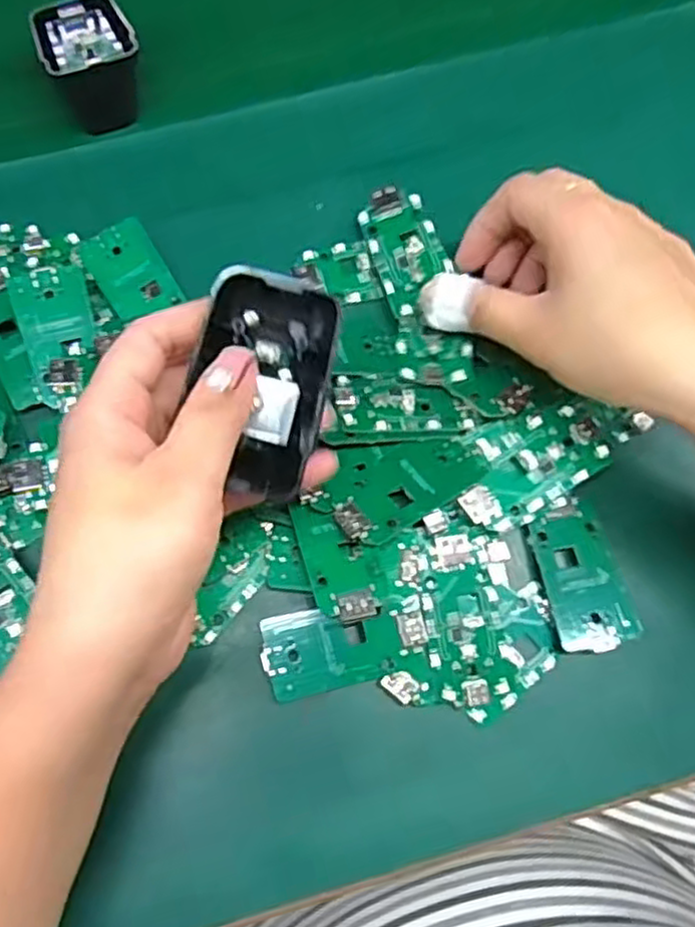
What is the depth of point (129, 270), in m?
0.333
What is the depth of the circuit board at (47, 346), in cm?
31.5
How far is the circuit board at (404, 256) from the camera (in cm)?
33.2
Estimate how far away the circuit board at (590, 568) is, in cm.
29.4
